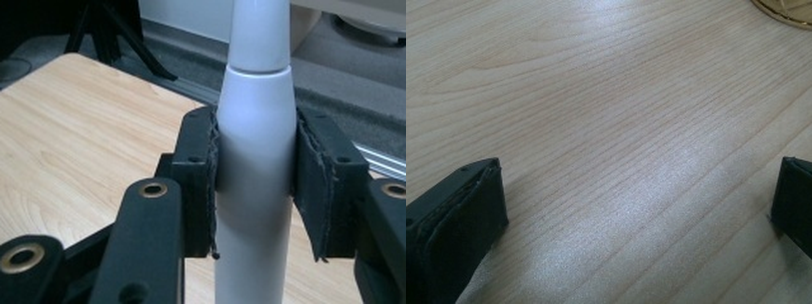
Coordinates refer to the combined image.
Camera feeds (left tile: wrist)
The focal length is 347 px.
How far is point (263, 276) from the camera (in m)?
0.110
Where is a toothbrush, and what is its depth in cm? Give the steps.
Pixel: (257, 161)
Edge pixels: (217, 112), (295, 114)
Apparent size = sqrt((295 - 217)^2 + (114 - 112)^2) = 78 px
True size ≈ 2.0 cm
Depth = focal length * true size / apparent size = 347 * 2.0 / 78 = 8.9 cm
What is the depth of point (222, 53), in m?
1.650
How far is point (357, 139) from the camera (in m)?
1.236
